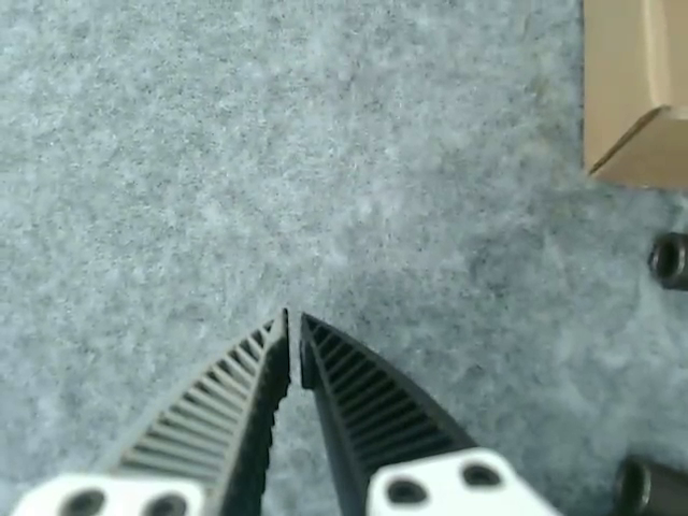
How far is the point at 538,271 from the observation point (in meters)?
0.147

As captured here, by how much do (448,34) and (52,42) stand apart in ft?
0.496

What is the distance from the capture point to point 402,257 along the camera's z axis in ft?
0.503

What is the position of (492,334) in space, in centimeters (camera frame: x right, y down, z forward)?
(4.4, 2.2, 14.4)

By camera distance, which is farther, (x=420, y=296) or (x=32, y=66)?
(x=32, y=66)

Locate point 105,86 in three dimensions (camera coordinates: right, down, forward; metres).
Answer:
(-0.088, -0.065, 0.180)

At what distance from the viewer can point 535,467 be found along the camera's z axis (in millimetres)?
135

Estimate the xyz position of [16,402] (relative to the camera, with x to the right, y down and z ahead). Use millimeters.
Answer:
(-103, 44, 153)

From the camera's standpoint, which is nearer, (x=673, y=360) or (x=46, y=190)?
(x=673, y=360)

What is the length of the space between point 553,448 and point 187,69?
174 mm

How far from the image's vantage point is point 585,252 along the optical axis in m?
0.147

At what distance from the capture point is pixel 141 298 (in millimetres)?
158

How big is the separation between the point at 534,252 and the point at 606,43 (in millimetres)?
67

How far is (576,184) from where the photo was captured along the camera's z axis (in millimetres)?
152

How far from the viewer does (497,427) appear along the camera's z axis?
0.138 m

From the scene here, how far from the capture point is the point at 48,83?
0.183 meters

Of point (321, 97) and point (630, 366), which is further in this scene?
point (321, 97)

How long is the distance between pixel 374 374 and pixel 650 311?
0.091 m

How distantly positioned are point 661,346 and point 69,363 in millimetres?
179

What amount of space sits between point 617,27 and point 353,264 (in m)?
0.105

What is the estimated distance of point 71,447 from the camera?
0.486ft
